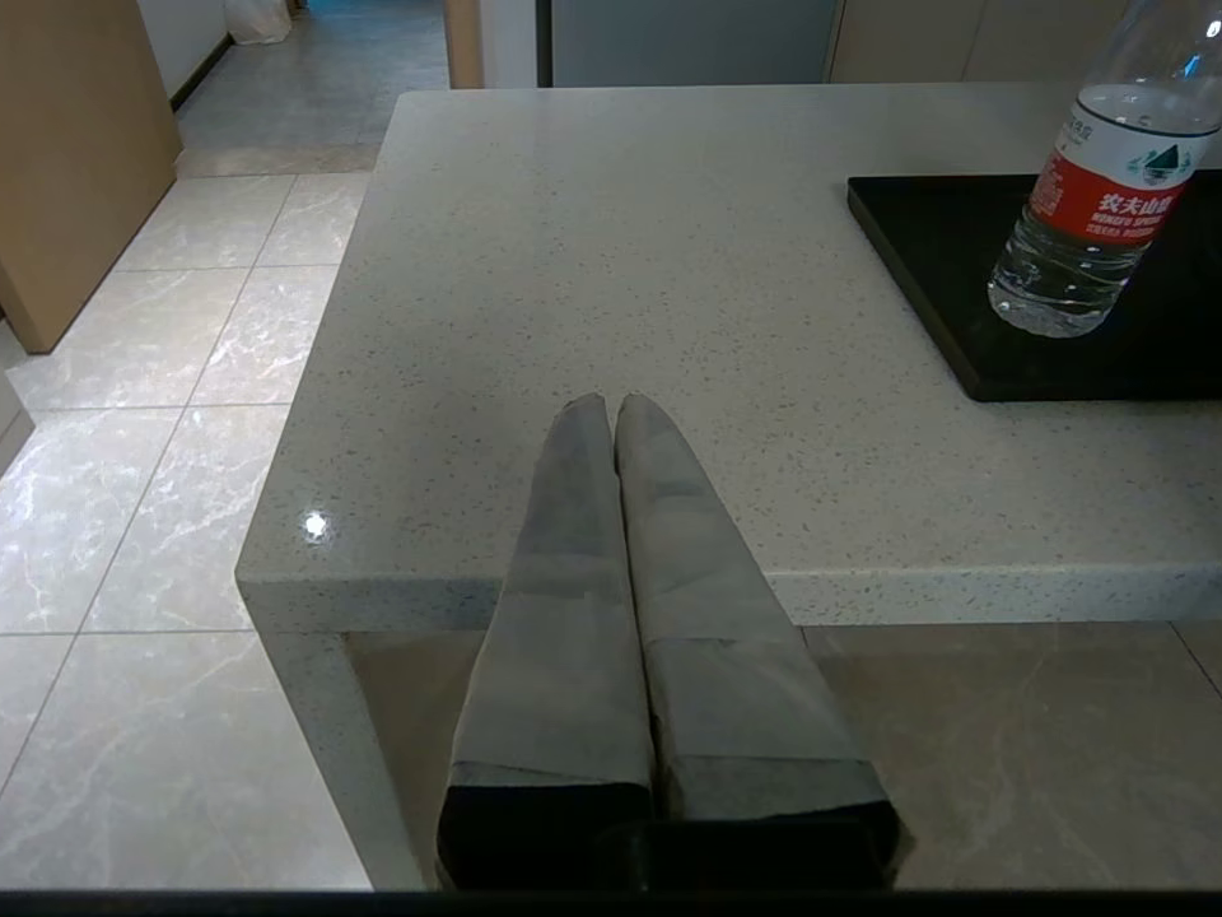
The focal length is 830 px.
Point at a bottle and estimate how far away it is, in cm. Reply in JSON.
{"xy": [1170, 74], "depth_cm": 39.2}
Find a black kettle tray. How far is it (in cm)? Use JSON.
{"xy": [1186, 345], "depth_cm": 47.4}
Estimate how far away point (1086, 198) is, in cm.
43.5
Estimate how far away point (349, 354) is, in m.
0.50
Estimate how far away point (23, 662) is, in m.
1.37
